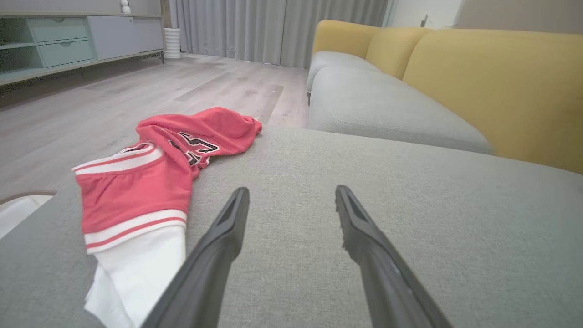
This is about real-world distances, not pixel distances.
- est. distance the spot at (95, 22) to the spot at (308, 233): 2424 millimeters.
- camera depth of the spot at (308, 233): 235 millimeters.
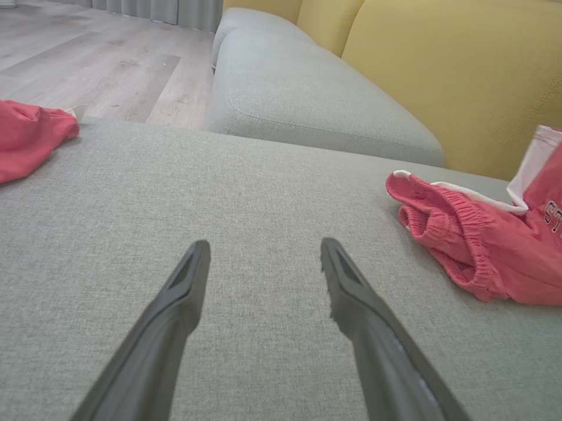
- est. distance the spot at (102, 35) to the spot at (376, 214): 2670 millimeters.
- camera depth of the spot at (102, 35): 2097 millimeters.
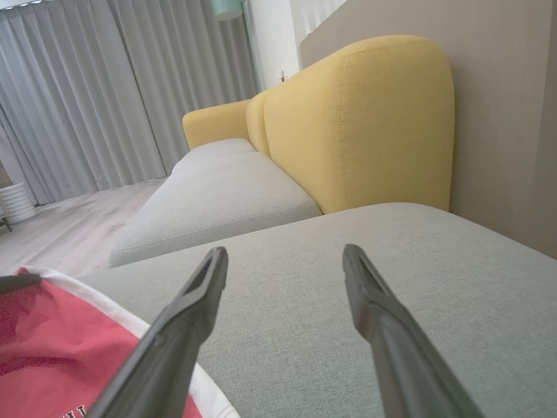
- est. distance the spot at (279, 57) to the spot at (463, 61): 1915 millimeters.
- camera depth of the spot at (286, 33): 1967 millimeters.
